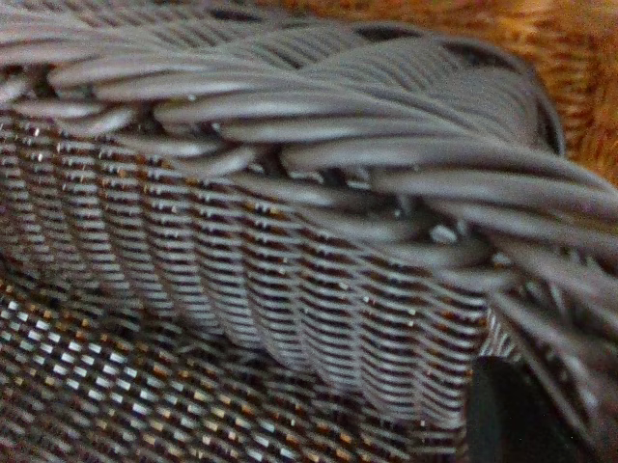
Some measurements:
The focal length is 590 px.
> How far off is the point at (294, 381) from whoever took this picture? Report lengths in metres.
0.245 m.
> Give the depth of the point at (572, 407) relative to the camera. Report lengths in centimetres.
10.5 cm.
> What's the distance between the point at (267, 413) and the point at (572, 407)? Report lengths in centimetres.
15.6 cm.
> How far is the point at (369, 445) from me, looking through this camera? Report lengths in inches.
9.0 in.
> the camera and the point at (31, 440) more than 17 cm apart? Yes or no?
Yes.
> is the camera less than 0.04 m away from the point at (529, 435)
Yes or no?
No.
